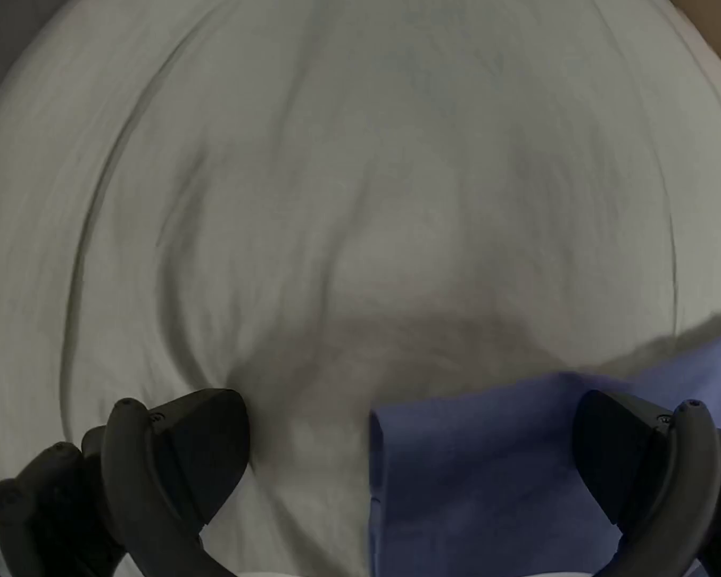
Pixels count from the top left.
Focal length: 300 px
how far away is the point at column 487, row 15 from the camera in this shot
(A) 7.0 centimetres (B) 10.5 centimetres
B
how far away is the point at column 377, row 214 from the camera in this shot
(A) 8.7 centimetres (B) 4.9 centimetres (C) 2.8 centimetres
A
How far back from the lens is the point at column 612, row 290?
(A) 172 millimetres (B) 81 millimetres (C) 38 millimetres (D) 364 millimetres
B
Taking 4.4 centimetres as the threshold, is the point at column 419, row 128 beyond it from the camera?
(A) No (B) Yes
B
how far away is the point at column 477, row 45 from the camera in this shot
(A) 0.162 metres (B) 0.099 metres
B
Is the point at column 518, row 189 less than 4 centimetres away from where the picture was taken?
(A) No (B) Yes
A
